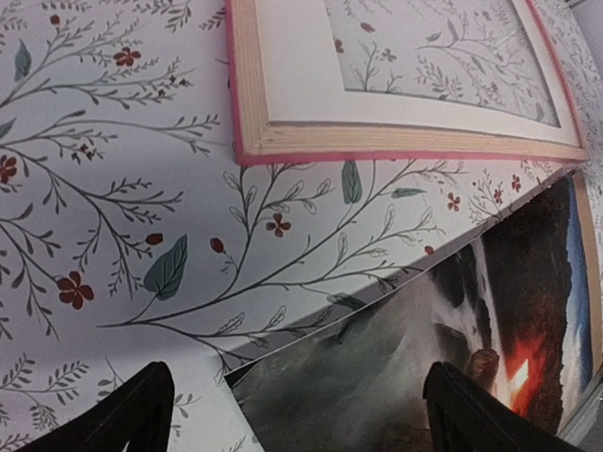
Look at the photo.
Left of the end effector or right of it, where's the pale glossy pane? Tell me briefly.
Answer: Right, judging by the image.
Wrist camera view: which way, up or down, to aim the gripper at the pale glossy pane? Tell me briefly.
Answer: Up from the camera's view.
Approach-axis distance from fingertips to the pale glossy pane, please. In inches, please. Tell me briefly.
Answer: Roughly 8.6 inches ahead of the tips.
